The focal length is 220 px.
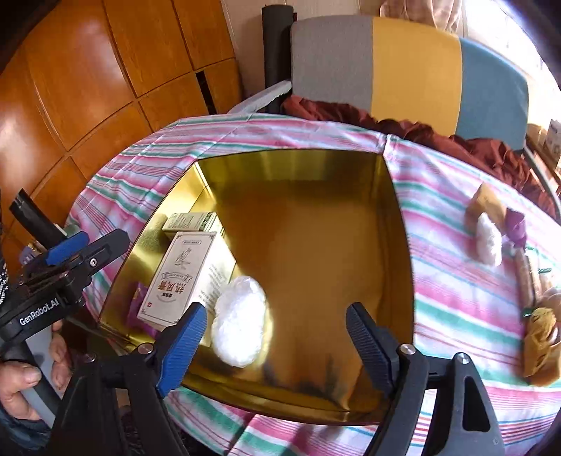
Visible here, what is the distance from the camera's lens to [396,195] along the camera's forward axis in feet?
0.597

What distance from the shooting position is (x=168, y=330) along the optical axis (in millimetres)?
83

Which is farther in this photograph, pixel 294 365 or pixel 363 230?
pixel 363 230

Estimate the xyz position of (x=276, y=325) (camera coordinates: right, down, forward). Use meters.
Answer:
(0.001, 0.074, 0.190)

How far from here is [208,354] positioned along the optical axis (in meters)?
0.181

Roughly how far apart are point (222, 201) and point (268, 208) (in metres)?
0.076

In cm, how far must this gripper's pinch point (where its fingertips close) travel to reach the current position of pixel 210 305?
7.6

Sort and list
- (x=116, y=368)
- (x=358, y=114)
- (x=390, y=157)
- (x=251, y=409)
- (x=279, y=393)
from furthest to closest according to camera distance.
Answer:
(x=358, y=114) → (x=390, y=157) → (x=279, y=393) → (x=251, y=409) → (x=116, y=368)

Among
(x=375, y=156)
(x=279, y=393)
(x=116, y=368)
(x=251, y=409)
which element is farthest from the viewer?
(x=375, y=156)

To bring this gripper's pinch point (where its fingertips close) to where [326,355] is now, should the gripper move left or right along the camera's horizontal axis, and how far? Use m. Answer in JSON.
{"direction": "right", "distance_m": 0.042}

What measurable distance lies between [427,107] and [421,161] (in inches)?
23.30

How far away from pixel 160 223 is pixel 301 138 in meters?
0.299

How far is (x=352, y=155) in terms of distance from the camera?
0.803ft

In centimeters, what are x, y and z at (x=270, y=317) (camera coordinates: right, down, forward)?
(-0.5, 6.9, 19.5)

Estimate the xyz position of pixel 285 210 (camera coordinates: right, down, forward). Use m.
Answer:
(0.013, -0.044, 0.273)

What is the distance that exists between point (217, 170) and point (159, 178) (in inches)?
7.47

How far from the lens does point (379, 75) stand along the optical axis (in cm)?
58.6

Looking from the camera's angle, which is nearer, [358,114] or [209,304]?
[209,304]

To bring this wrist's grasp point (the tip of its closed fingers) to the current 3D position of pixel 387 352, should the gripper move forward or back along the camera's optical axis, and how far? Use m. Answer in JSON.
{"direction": "back", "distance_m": 0.061}

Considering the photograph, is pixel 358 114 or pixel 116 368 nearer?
pixel 116 368

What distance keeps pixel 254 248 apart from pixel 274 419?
0.595 ft

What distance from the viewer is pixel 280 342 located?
0.179m

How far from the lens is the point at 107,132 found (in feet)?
1.955

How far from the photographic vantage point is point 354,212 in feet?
0.824

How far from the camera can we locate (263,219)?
271mm

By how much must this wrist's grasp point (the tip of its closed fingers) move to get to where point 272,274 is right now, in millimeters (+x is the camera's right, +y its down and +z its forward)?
(-5, -5, 93)

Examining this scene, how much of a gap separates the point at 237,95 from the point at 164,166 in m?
1.069
